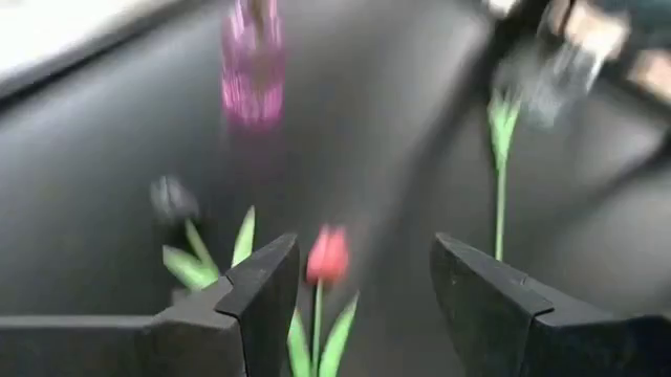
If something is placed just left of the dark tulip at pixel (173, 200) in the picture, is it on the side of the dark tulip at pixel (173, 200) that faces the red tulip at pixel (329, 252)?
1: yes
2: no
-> 2
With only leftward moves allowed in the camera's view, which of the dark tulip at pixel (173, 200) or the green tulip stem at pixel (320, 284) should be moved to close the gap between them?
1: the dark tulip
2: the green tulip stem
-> 2
